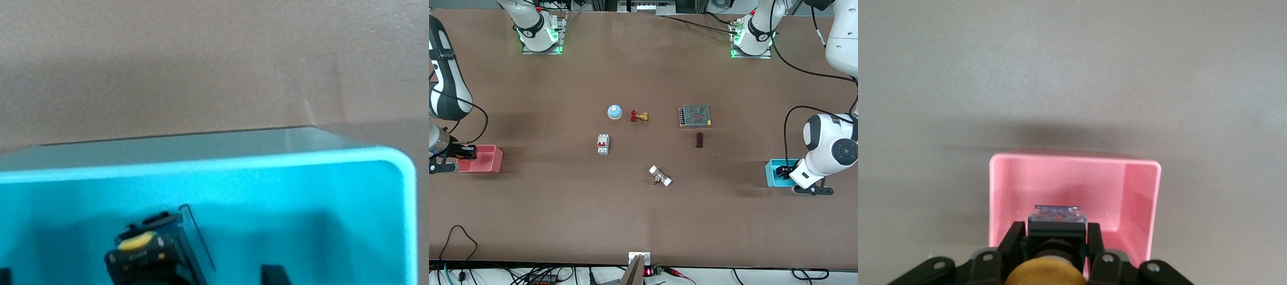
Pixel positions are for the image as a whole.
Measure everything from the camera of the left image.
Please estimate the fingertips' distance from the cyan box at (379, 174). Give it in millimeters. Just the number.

89

